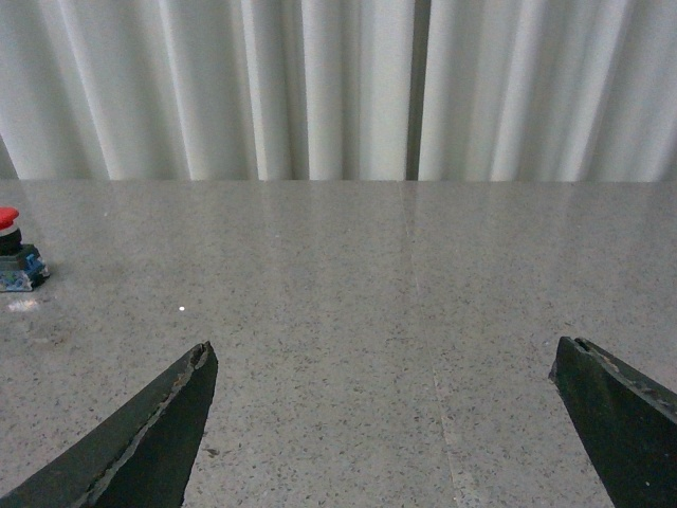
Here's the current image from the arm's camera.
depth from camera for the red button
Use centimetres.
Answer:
38.0 centimetres.
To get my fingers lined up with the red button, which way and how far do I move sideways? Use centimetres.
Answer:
Left by 31.1 centimetres.
